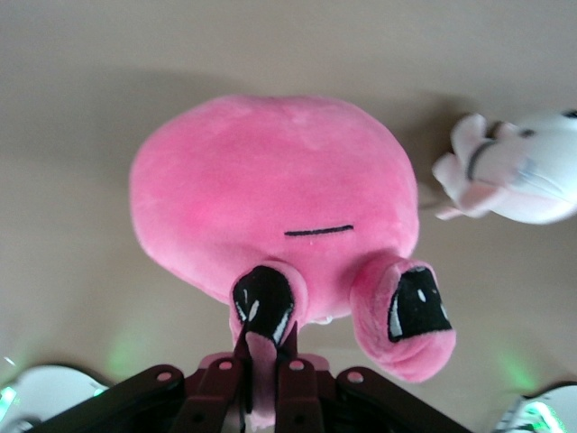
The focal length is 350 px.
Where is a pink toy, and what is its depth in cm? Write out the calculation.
Location: (275, 202)
Opposite edges: (183, 279), (417, 211)
Span in the image = sqrt((417 - 183)^2 + (279 - 211)^2) = 244 px
Real span ≈ 13.1 cm
Depth = focal length * real span / span in the image = 350 * 13.1 / 244 = 18.8 cm
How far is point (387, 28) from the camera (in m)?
0.385
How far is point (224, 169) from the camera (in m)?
0.184
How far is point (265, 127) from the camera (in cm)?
19.2
